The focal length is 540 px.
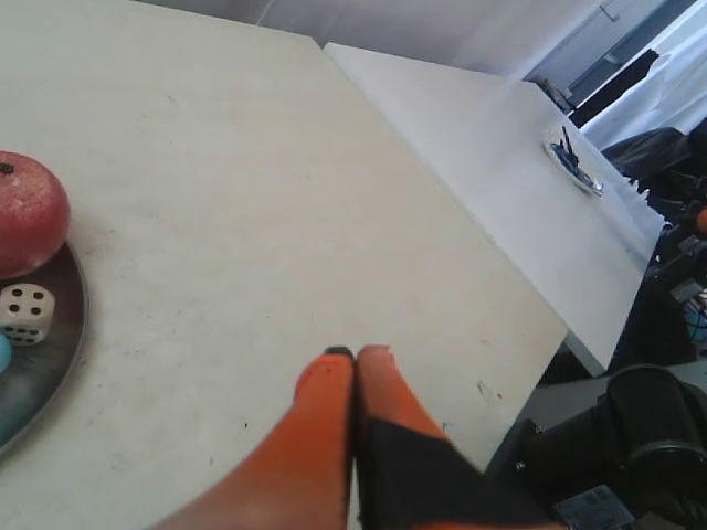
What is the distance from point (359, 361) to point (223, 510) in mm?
49

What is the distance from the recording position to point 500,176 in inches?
46.74

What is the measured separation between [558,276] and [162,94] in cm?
75.1

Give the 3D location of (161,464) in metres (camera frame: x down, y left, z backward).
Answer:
(0.143, 0.122, -0.351)

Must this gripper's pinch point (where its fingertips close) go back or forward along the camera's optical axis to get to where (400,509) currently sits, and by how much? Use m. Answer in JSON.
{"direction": "back", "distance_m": 0.057}

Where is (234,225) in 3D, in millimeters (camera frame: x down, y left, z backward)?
(-15, 117, -544)

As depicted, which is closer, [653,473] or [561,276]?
[653,473]

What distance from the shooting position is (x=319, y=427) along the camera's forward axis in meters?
0.082

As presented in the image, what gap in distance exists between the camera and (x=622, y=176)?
7.113ft

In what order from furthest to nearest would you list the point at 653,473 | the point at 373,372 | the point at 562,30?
the point at 562,30, the point at 653,473, the point at 373,372

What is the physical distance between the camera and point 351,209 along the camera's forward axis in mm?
709

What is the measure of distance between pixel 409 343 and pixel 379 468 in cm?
53.6

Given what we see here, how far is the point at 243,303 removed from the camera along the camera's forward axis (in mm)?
485

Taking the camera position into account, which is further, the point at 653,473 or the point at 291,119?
the point at 291,119

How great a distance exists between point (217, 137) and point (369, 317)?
26.9 cm

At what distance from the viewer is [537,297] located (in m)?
0.896

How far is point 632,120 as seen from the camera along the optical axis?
11.541 ft

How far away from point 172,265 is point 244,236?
95 millimetres

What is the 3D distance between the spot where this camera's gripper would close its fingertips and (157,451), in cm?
28.7

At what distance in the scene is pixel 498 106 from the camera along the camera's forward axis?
5.271 ft

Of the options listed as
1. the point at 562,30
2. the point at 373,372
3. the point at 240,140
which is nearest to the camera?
the point at 373,372

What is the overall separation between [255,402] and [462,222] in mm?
568

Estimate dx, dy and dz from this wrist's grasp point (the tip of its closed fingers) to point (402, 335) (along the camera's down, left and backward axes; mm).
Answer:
(73, -55, -482)

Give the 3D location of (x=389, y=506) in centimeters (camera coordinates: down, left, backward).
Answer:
(3.1, -0.4, -6.3)

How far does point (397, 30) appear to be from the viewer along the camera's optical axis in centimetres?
137.4

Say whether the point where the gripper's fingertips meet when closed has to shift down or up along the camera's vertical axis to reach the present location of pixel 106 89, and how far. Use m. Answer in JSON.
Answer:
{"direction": "up", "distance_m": 0.185}

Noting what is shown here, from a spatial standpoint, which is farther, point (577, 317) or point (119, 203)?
point (577, 317)
